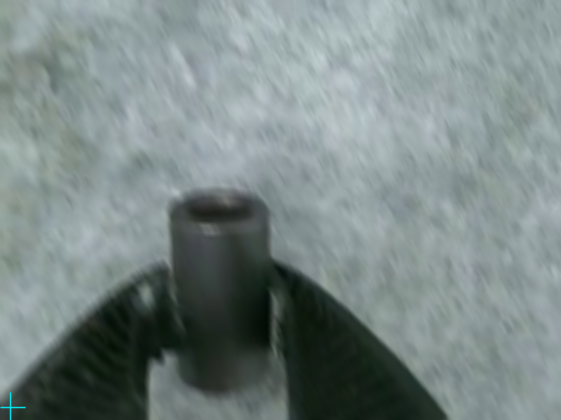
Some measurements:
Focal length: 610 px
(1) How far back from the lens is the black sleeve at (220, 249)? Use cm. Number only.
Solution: 10.7
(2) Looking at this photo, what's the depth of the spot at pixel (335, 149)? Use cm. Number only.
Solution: 14.6
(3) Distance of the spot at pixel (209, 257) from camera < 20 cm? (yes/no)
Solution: yes
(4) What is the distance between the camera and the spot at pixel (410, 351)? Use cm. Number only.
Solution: 15.1
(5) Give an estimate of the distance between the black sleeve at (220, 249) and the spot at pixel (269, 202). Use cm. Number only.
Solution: 3.7
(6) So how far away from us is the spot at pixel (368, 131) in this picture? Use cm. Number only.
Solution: 14.8
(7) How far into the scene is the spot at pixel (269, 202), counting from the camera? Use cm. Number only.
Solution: 14.2
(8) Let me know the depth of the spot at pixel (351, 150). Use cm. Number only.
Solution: 14.7
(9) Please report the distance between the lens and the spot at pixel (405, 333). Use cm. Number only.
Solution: 15.1
